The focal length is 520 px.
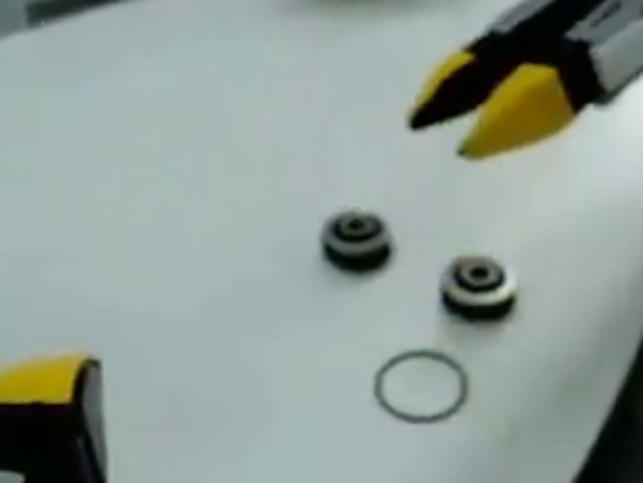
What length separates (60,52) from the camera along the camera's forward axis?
0.766 meters

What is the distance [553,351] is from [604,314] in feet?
0.146

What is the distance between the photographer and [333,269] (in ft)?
1.071

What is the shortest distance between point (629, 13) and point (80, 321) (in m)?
0.335

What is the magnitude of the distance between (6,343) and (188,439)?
137 millimetres

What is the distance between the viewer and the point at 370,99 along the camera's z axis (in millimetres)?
530

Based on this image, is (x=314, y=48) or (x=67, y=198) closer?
(x=67, y=198)

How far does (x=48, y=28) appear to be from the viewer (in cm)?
92.2

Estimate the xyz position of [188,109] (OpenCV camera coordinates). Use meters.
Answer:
(-0.144, -0.136, 0.538)

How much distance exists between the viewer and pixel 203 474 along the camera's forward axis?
0.721ft

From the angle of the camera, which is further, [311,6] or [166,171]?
[311,6]

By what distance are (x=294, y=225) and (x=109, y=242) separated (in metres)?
0.134

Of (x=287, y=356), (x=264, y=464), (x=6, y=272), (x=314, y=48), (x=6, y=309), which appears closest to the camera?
(x=264, y=464)

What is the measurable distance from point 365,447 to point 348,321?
8.1cm

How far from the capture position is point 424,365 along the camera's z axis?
262 millimetres

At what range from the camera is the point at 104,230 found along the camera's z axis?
370 millimetres

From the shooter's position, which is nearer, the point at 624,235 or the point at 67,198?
the point at 624,235

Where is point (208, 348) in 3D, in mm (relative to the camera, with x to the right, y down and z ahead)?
(-62, 60, 280)

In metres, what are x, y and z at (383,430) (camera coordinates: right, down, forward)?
(0.026, 0.089, 0.235)

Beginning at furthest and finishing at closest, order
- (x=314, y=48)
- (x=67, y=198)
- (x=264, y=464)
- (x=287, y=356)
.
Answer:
1. (x=314, y=48)
2. (x=67, y=198)
3. (x=287, y=356)
4. (x=264, y=464)

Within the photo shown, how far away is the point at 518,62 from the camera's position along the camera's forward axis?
0.778 ft

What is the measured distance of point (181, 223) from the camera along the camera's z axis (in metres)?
0.374

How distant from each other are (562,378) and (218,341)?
18.1cm
